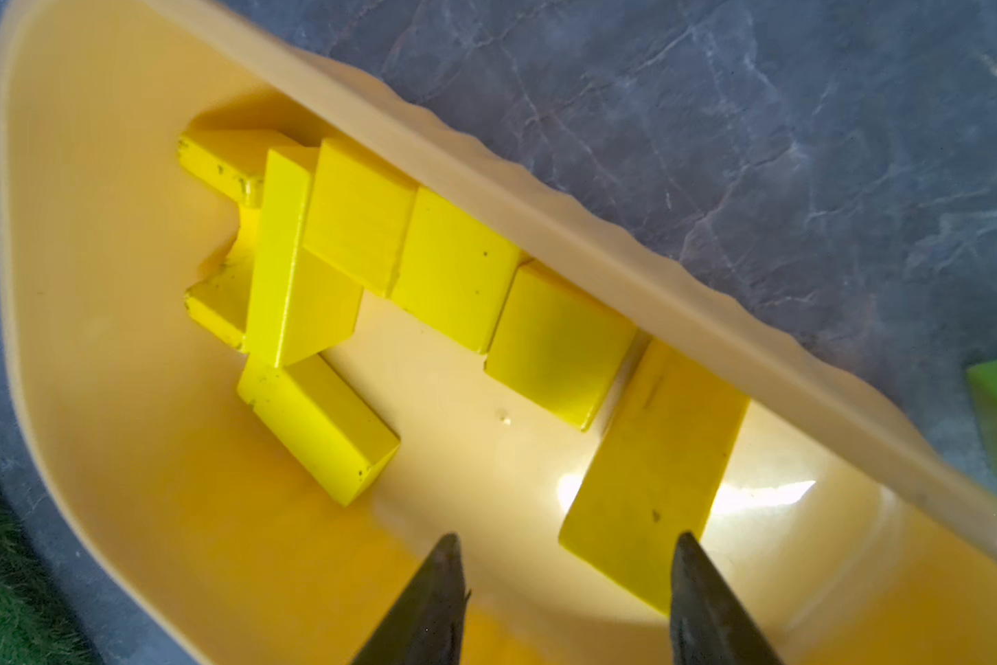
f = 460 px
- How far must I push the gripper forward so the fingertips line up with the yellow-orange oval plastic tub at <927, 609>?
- The yellow-orange oval plastic tub at <927, 609> is 0.007 metres ahead.
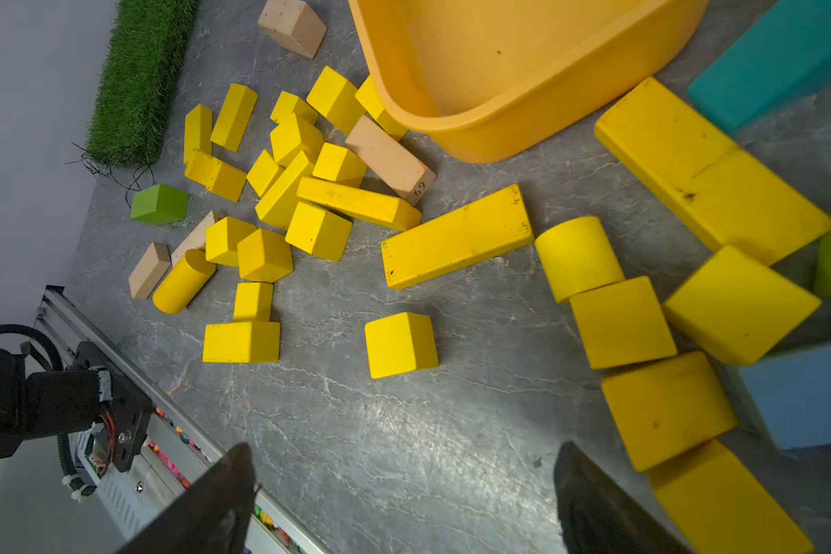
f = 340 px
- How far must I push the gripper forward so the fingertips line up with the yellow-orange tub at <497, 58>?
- The yellow-orange tub at <497, 58> is 0.185 metres ahead.
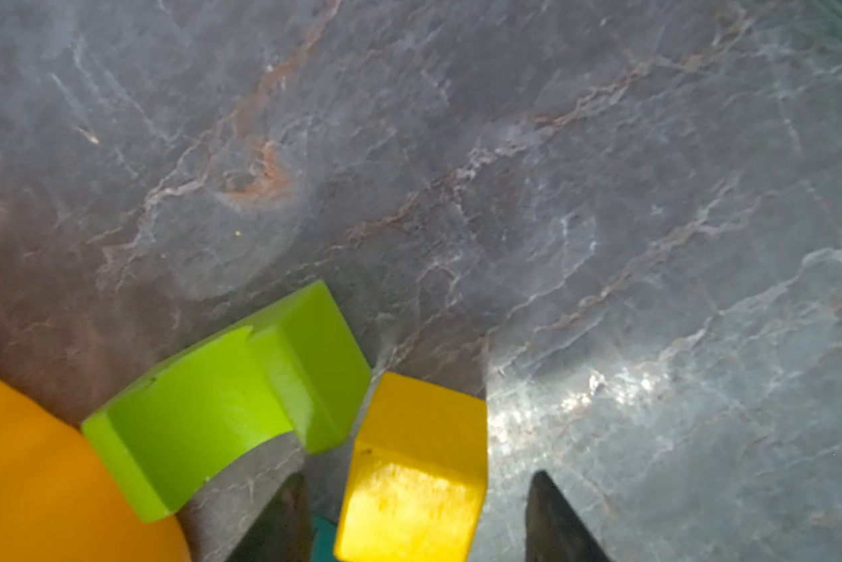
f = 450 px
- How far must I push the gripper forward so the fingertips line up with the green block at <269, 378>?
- The green block at <269, 378> is 0.010 metres ahead.
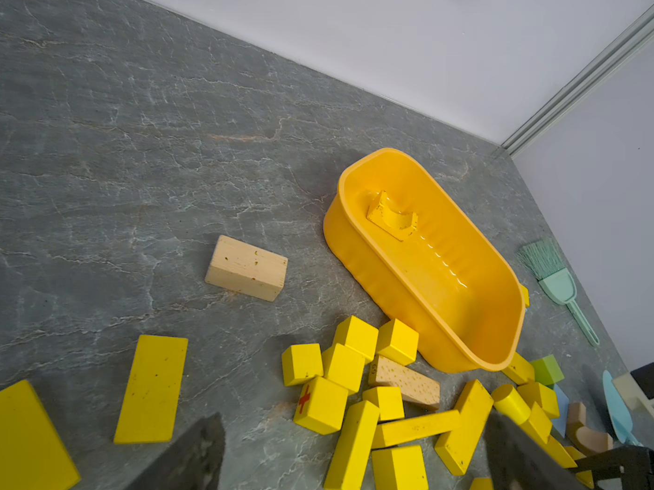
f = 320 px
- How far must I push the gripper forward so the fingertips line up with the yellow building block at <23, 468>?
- The yellow building block at <23, 468> is 0.038 metres ahead.
